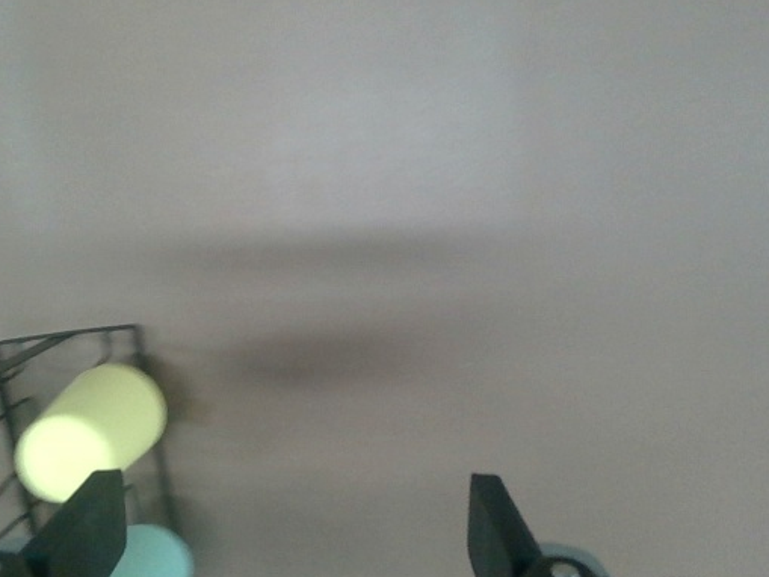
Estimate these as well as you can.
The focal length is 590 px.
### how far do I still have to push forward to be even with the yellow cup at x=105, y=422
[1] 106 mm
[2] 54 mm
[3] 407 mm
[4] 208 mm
4

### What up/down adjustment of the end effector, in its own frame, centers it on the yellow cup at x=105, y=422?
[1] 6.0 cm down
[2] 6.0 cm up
1

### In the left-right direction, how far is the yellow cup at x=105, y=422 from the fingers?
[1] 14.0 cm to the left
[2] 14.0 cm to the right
1

